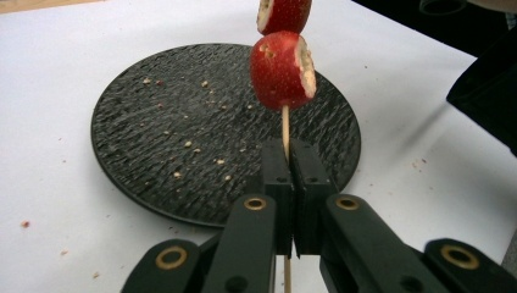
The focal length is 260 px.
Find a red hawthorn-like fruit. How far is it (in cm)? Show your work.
Position in the image: (282, 76)
Endpoints: (274, 32), (289, 108)
Size in the image = √((289 − 274)² + (108 − 32)²) = 77 px
True size ≈ 2.7 cm
Depth = focal length × true size ÷ size in the image = 260 × 2.7 ÷ 77 = 9.1 cm
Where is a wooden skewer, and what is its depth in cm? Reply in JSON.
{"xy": [285, 106], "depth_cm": 9.7}
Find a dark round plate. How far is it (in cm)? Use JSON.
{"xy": [183, 125], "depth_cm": 21.3}
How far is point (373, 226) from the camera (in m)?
0.061
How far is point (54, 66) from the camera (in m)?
0.257
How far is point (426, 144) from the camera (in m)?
0.252
